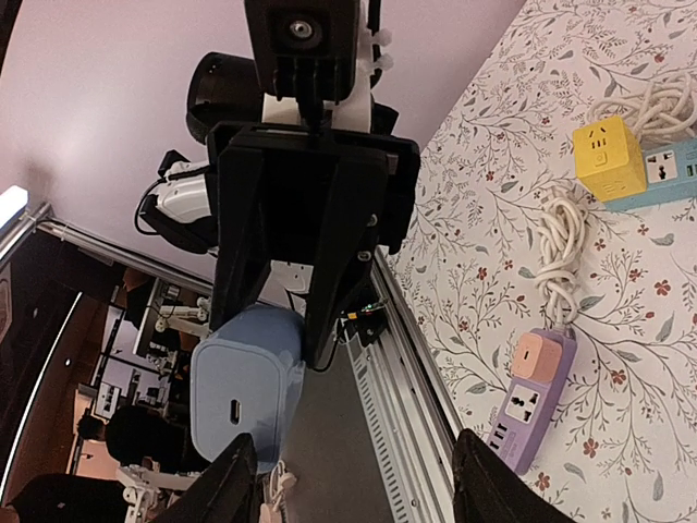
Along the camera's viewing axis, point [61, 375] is 357 centimetres out.
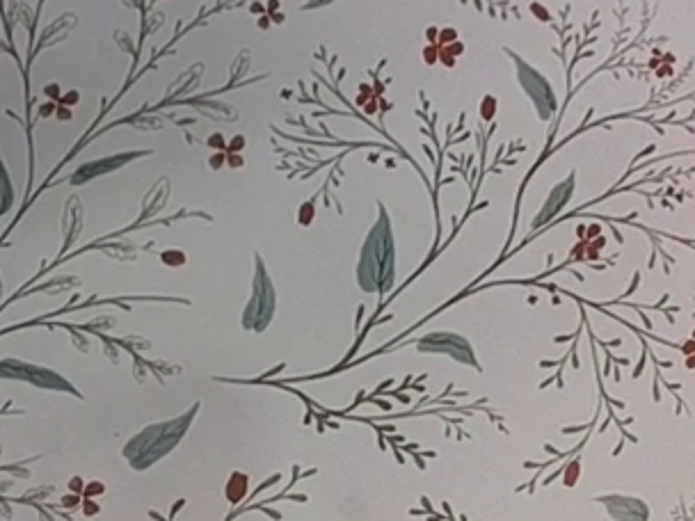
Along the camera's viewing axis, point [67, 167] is 26 centimetres out.
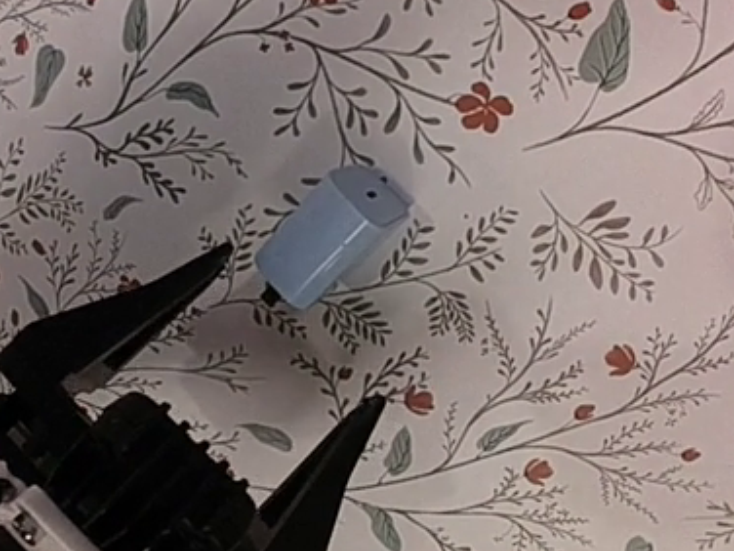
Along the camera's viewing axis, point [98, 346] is 19 centimetres out.
